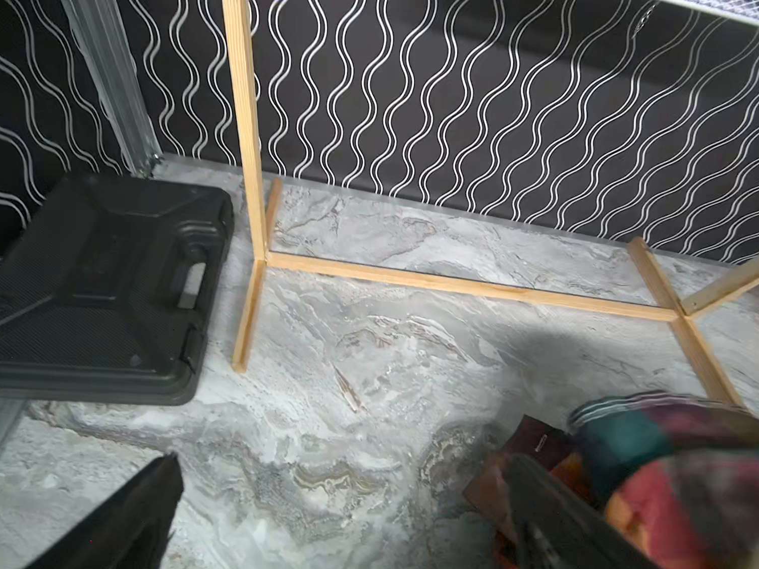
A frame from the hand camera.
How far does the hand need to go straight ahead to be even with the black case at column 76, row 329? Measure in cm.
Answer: 17.7
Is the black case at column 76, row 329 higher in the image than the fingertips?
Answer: yes
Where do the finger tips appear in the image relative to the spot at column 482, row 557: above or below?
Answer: above
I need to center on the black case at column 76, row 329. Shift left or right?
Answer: left
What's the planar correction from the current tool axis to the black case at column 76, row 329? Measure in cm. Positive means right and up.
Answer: (-22.5, -7.1)
